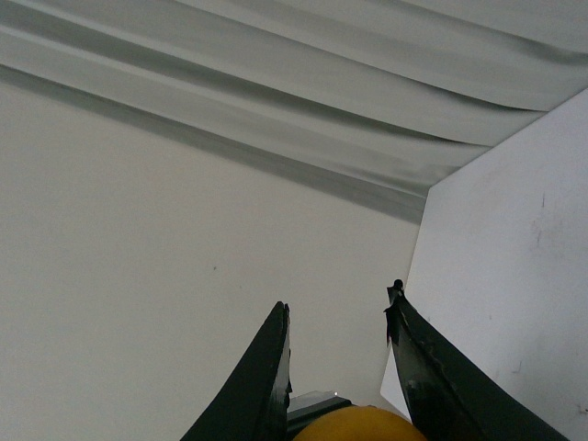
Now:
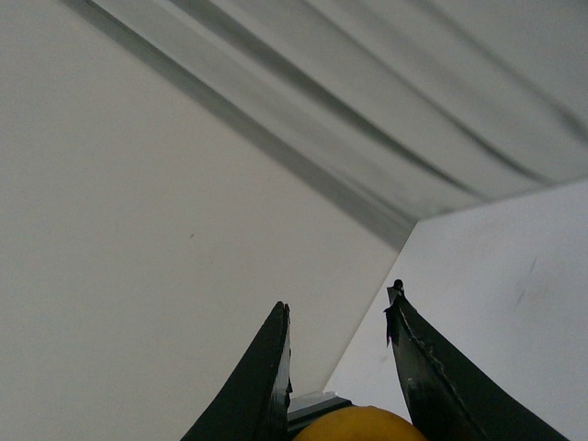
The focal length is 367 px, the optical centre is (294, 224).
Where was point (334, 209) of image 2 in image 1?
[343, 201]
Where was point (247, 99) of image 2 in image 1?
[227, 122]
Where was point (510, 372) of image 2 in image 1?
[546, 317]
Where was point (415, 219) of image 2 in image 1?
[426, 186]
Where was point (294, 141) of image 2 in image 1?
[284, 148]
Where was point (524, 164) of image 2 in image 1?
[507, 103]
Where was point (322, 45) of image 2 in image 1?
[270, 52]
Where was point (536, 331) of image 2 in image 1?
[561, 268]
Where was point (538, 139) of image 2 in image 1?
[509, 73]
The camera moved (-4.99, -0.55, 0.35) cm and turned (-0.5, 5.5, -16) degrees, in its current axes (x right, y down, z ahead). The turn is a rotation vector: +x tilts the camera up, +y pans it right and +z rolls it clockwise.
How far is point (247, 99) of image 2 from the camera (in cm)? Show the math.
Match in image 1: (227, 122)
Lens distortion: small
Without the rotation = (227, 122) rotated by (0.5, -5.5, 16) degrees = (222, 97)
Shift in x = 222 − 247 = -25 px
Pixels from centre = 222 − 294 = -72 px
Depth = (focal length × move right − pixels from centre × move ahead) / shift = (367 × (-4.99) − (-72) × 0.35) / (-25) = (-1831.33 − (-25.2)) / (-25) = -1806.13 / (-25) = 72.2 cm
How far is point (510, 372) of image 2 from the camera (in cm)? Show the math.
Match in image 1: (546, 317)
Lens distortion: small
Without the rotation = (546, 317) rotated by (0.5, -5.5, 16) degrees = (465, 366)
Shift in x = 465 − 510 = -45 px
Pixels from centre = 465 − 294 = 171 px
Depth = (focal length × move right − pixels from centre × move ahead) / shift = (367 × (-4.99) − 171 × 0.35) / (-45) = (-1831.33 − 59.85) / (-45) = -1891.18 / (-45) = 42.0 cm
